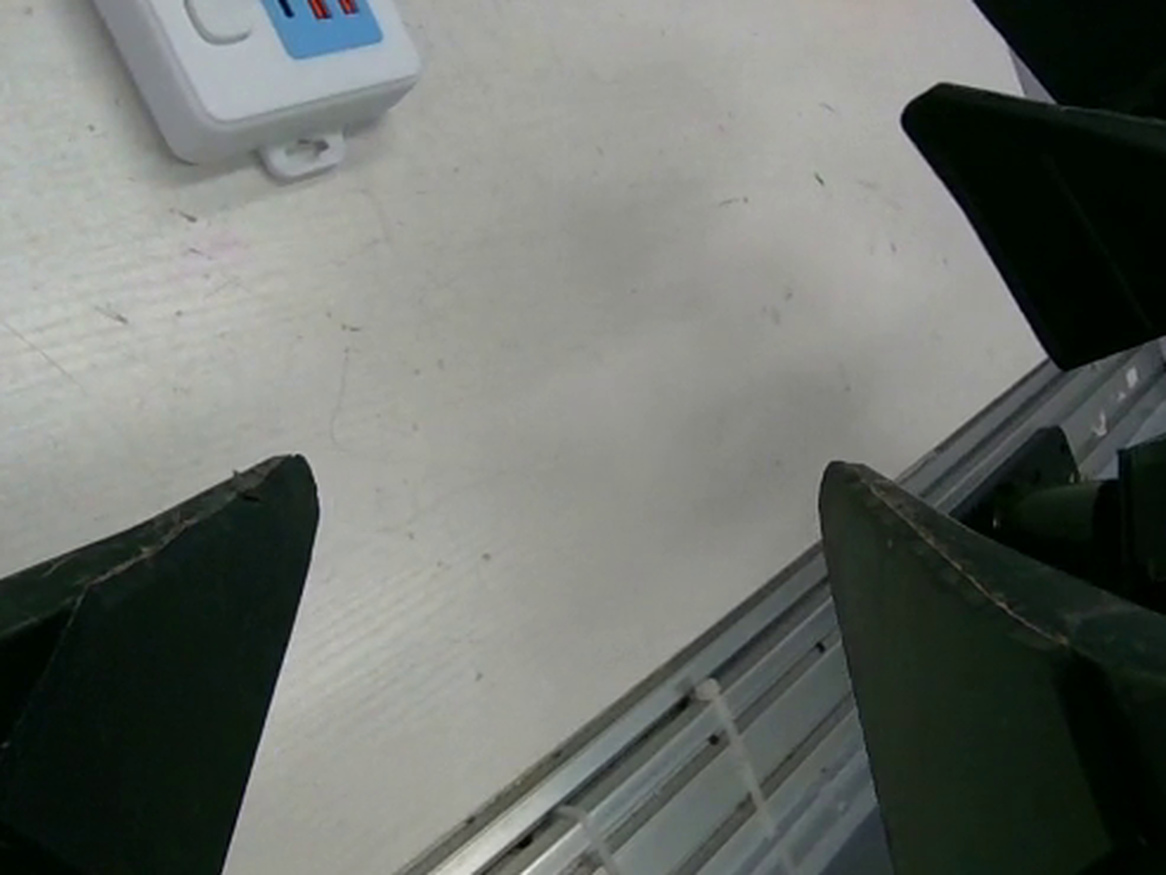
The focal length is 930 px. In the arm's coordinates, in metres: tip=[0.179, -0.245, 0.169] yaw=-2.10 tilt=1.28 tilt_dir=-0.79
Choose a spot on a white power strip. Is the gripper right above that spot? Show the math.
White power strip: pixel (266, 43)
Spot straight below the gripper: (227, 556)
Gap right in the image ≈ -0.019 m (measured in the arm's xy plane; from this camera angle, the point appears right of the landing spot)
Gap up in the image ≈ 0.138 m
Image right, in the arm's axes = (cos(yaw), sin(yaw)) = (cos(-2.10), sin(-2.10)) = (-0.505, -0.863)
Image up, in the arm's axes = (-sin(yaw), cos(yaw)) = (0.863, -0.505)
Move = gap right × image right + gap up × image up = -0.019 × (-0.505, -0.863) + 0.138 × (0.863, -0.505) = (0.129, -0.053) m
Goal = tip + move = (0.179, -0.245) + (0.129, -0.053) = (0.308, -0.298) m
Distance to move = √(0.129² + (-0.053)²) = 0.139 m
Lined up (within 0.02 m)? 0.139 ≥ 0.02, so no
